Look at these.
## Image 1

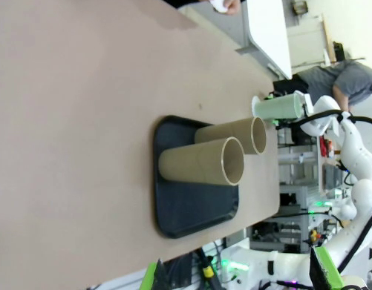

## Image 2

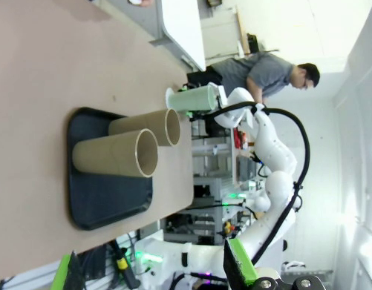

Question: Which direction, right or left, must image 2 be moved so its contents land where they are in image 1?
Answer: right

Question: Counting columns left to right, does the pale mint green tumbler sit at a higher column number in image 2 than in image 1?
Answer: no

